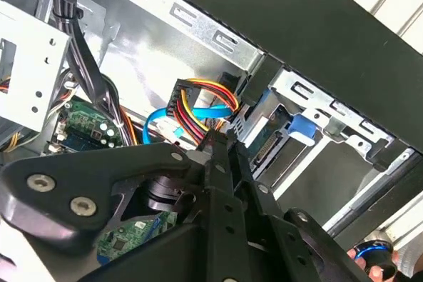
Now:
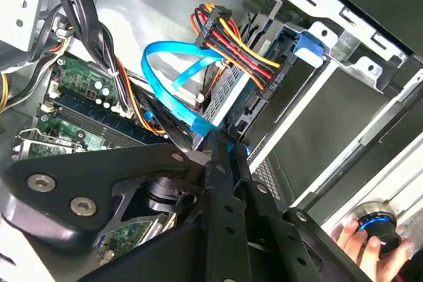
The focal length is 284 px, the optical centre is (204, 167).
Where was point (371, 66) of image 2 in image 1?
[361, 143]
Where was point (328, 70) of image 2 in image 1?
[321, 143]
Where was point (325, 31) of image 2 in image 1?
[317, 115]
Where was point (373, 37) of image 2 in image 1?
[361, 124]
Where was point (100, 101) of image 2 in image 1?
[105, 141]
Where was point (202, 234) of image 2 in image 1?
on the gripper
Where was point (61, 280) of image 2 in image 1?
on the gripper
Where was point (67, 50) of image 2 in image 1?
[74, 94]
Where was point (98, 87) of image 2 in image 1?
[103, 128]
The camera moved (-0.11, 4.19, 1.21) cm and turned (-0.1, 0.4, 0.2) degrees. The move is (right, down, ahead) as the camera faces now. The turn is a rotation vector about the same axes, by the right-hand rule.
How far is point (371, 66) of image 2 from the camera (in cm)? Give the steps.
Same point in image 1: (361, 143)
Lens distortion: small
With the camera's turn undone = (361, 143) rotated by (0.1, -0.4, -0.2) degrees = (358, 142)
Disparity in y = 142 - 66 = 76 px
Pixels from centre = 142 - 167 = -25 px
Depth = (focal length * move down - pixels from centre * move ahead) / disparity = (284 * 4.19 - (-25) * 1.21) / 76 = (1189.96 - (-30.25)) / 76 = 1220.21 / 76 = 16.1 cm
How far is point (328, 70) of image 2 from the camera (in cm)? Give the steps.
Same point in image 1: (321, 143)
Lens distortion: small
With the camera's turn undone = (321, 143) rotated by (0.1, -0.4, -0.2) degrees = (319, 142)
Disparity in y = 142 - 70 = 72 px
Pixels from centre = 142 - 167 = -25 px
Depth = (focal length * move down - pixels from centre * move ahead) / disparity = (284 * 4.19 - (-25) * 1.21) / 72 = (1189.96 - (-30.25)) / 72 = 1220.21 / 72 = 16.9 cm
